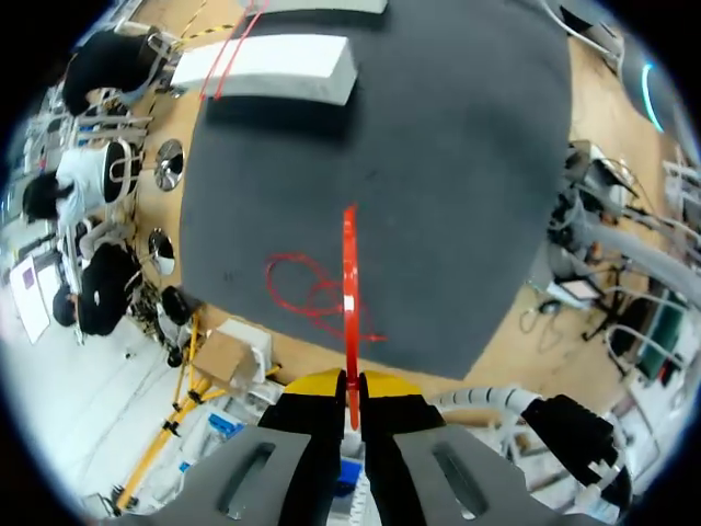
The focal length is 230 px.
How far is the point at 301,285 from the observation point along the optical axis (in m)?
0.397

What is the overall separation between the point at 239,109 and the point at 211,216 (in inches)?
8.07

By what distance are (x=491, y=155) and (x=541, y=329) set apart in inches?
62.14

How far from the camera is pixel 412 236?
0.349 m

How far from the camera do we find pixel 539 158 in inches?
10.63

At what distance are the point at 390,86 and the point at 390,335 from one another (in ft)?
1.404

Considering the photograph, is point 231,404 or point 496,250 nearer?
point 496,250

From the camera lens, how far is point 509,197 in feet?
1.002

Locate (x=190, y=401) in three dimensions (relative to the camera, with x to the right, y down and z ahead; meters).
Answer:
(-1.090, 0.863, 1.052)

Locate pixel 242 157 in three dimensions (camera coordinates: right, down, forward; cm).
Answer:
(-19.0, -19.1, 32.4)

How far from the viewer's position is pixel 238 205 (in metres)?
0.356

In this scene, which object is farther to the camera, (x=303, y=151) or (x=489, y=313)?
(x=489, y=313)

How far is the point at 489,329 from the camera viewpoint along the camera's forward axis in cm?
39.2

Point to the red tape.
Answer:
(348,273)

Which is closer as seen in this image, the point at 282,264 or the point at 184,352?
the point at 282,264

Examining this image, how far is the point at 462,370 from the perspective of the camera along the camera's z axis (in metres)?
0.434

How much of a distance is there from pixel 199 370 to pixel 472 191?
1414mm

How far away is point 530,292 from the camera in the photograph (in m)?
1.143
